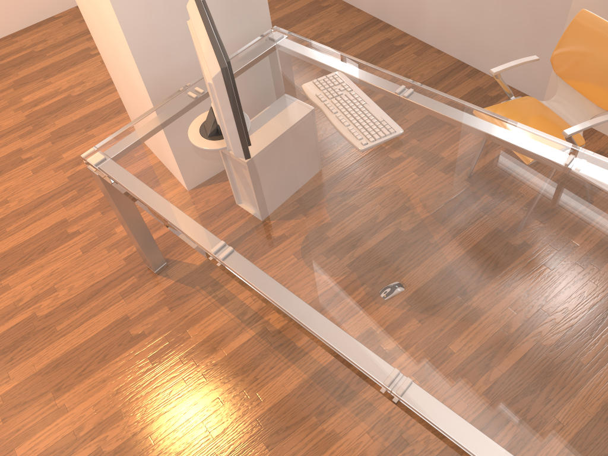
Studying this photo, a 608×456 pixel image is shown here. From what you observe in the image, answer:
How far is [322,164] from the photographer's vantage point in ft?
6.09

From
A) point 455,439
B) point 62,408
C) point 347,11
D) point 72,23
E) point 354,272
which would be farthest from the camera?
point 72,23

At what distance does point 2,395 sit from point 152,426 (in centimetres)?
71

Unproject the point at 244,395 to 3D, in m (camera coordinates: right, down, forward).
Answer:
(-0.24, 0.68, 2.14)

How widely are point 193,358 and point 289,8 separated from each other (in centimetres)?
290

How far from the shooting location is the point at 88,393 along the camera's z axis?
7.28ft

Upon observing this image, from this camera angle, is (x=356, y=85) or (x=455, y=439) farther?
(x=356, y=85)

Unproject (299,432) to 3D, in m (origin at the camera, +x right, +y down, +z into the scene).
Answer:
(-0.02, 0.78, 2.02)

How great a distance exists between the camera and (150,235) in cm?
243

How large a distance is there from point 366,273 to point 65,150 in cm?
247

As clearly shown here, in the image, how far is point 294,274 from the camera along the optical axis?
5.16 feet

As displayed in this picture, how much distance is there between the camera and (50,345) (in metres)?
2.39

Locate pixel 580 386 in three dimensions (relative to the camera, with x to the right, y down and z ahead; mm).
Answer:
(668, 384, 1272)

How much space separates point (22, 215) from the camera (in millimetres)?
2946

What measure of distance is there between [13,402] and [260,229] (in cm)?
142

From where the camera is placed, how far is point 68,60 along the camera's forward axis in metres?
3.94

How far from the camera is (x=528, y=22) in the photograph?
9.32 ft

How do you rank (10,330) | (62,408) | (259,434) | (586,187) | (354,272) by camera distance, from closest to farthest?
(354,272) < (586,187) < (259,434) < (62,408) < (10,330)

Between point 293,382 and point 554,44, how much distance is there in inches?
86.6

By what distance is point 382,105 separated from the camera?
2.02 metres

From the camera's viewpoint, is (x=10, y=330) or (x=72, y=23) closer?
(x=10, y=330)

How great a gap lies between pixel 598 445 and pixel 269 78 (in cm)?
173

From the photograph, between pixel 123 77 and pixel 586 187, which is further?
pixel 123 77
